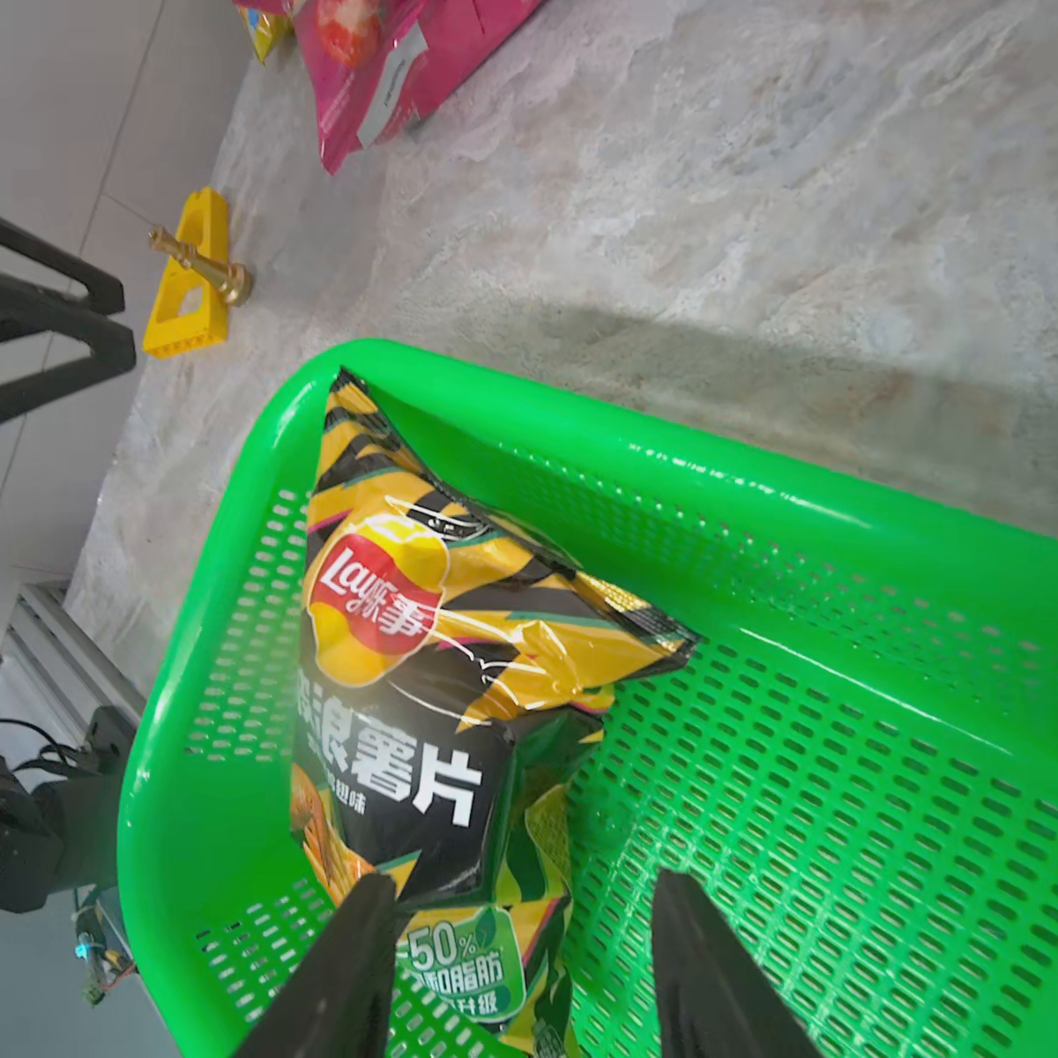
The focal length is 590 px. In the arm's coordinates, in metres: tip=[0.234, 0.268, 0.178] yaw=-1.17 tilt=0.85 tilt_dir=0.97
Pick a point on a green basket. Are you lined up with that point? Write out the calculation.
Green basket: at (1016, 780)
Where the gripper would land if it went straight down: (741, 787)
Offset right in the picture ≈ 0.085 m
Offset up in the picture ≈ 0.008 m
Picture right, in the arm's axes = (cos(yaw), sin(yaw)) = (cos(-1.17), sin(-1.17)) = (0.390, -0.921)
Picture up, in the arm's axes = (-sin(yaw), cos(yaw)) = (0.921, 0.390)
Move = offset right × picture right + offset up × picture up = 0.085 × (0.390, -0.921) + 0.008 × (0.921, 0.390) = (0.041, -0.075) m
New position = tip + move = (0.234, 0.268) + (0.041, -0.075) = (0.275, 0.193) m
Length of the move = √(0.041² + (-0.075)²) = 0.085 m
Lined up (within 0.02 m)? 0.085 ≥ 0.02, so no
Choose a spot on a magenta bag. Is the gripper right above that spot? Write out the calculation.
Magenta bag: at (386, 53)
Where the gripper would land if it went straight down: (741, 787)
Offset right in the picture ≈ -0.149 m
Offset up in the picture ≈ 0.352 m
Picture right, in the arm's axes = (cos(yaw), sin(yaw)) = (cos(-1.17), sin(-1.17)) = (0.390, -0.921)
Picture up, in the arm's axes = (-sin(yaw), cos(yaw)) = (0.921, 0.390)
Move = offset right × picture right + offset up × picture up = -0.149 × (0.390, -0.921) + 0.352 × (0.921, 0.390) = (0.266, 0.275) m
New position = tip + move = (0.234, 0.268) + (0.266, 0.275) = (0.500, 0.543) m
Length of the move = √(0.266² + 0.275²) = 0.383 m
Lined up (within 0.02 m)? 0.383 ≥ 0.02, so no
